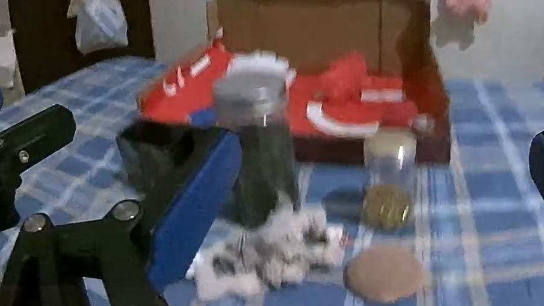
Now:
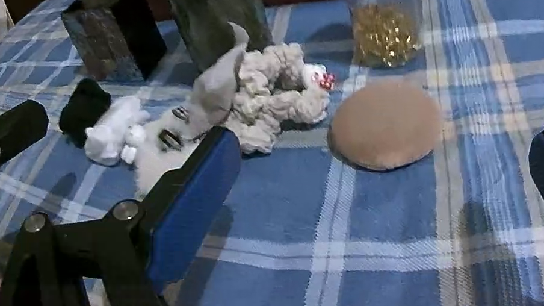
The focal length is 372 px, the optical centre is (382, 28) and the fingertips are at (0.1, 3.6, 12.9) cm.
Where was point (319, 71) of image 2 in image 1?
[339, 233]
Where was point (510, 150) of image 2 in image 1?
[468, 298]
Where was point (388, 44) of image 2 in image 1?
[389, 215]
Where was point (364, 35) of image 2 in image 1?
[371, 208]
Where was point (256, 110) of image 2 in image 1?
[294, 256]
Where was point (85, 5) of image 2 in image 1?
[141, 136]
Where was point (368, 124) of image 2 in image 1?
[372, 274]
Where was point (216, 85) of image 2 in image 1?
[271, 240]
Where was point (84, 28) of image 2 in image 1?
[138, 155]
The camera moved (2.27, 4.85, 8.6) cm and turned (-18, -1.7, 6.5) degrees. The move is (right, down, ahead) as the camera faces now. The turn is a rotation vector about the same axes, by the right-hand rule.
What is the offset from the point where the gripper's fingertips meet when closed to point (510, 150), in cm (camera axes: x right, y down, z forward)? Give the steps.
In image 1: (468, 298)
Lens distortion: too large to triangulate
Depth by eye ≈ 15.7 cm
Right of the camera ≈ 5.8 cm
Down from the camera ≈ 5.6 cm
From the fingertips = (right, down, depth) - fingertips = (5.8, 5.6, 15.7) - (0.1, 3.6, 12.9) = (5.7, 2.0, 2.8) cm
Between the fingers? no
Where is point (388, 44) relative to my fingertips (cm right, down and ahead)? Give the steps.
In image 1: (389, 215)
Lens distortion: too large to triangulate
Depth by eye ≈ 21.9 cm
Right of the camera = (x - centre x) · depth / focal length = (388 - 382) · 21.9 / 372 = 0.4 cm
Down from the camera = (y - centre y) · depth / focal length = (44 - 28) · 21.9 / 372 = 0.9 cm
From the fingertips = (right, down, depth) - fingertips = (0.4, 0.9, 21.9) - (0.1, 3.6, 12.9) = (0.3, -2.7, 9.0) cm
Between the fingers? no
